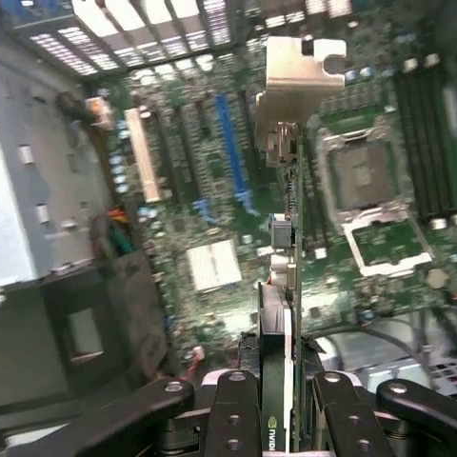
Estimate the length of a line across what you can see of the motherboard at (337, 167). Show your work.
Physical span: about 30.8 cm
Opposite edges: (139, 225), (449, 136)
Span in the image = sqrt((449 - 139)^2 + (225 - 136)^2) = 323 px
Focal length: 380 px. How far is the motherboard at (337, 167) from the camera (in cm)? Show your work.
Distance from the camera = focal length * physical span / span in the image = 380 * 30.8 / 323 = 36.2 cm
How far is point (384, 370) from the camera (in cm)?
29.6
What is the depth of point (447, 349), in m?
0.394
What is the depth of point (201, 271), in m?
0.360
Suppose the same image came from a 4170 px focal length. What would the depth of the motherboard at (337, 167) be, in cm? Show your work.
Distance from the camera = focal length * physical span / span in the image = 4170 * 30.8 / 323 = 397.6 cm
